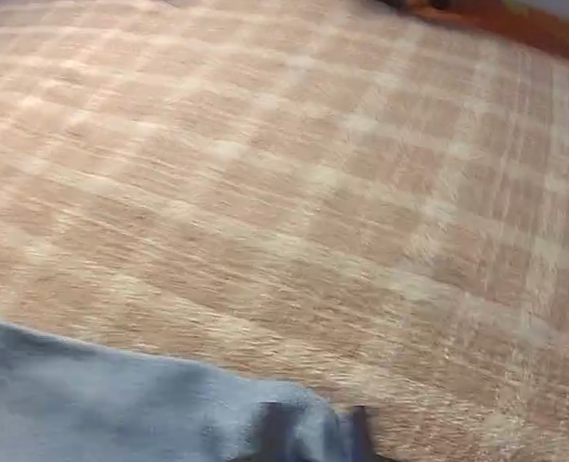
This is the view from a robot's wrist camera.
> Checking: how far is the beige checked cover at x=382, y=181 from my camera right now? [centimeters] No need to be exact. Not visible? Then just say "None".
19
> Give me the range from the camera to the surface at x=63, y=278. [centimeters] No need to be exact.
17
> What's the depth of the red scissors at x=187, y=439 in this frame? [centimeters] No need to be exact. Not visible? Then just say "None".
None
